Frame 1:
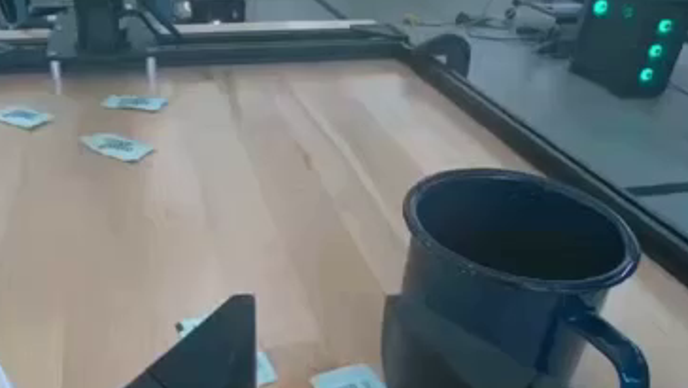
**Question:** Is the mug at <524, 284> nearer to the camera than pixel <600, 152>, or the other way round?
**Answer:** Closer: the mug at <524, 284>

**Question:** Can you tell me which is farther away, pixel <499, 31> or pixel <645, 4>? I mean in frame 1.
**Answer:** Farther: pixel <499, 31>

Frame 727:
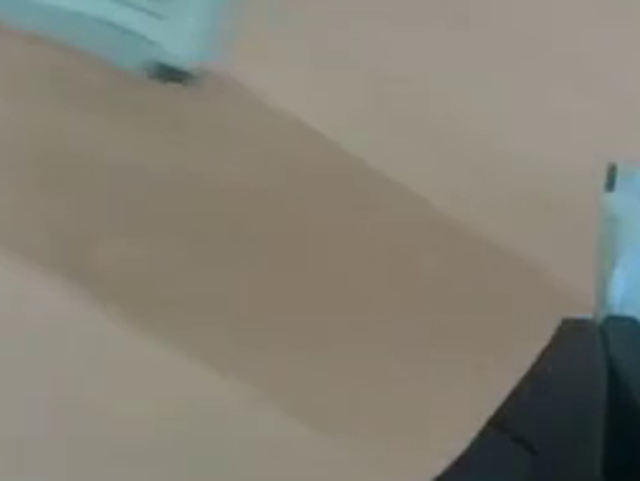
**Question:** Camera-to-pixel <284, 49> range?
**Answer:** Estimated at 0.16 m.

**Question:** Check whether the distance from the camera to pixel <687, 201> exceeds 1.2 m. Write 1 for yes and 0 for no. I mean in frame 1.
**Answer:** 1

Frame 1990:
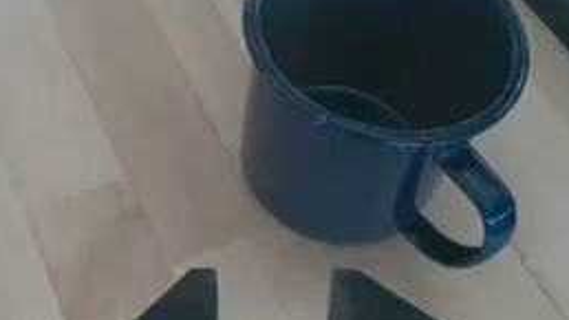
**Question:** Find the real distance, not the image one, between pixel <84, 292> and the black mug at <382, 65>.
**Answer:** Straight line: 0.17 m.

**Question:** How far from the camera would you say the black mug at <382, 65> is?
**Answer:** Around 0.33 m.

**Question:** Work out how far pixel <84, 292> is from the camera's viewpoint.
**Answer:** I'd estimate 0.28 m.

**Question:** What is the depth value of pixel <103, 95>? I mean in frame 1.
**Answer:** It's 0.62 m away.

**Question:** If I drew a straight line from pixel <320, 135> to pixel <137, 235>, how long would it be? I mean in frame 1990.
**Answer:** Estimated: 0.10 m.

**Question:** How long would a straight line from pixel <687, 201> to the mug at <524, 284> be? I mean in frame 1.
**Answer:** roughly 2.86 m

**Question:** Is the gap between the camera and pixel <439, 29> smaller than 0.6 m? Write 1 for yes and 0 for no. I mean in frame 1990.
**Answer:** 1

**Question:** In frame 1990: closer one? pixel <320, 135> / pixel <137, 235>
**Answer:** Pixel <320, 135> is closer.

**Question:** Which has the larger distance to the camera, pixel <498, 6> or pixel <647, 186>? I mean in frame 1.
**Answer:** I think pixel <498, 6>.

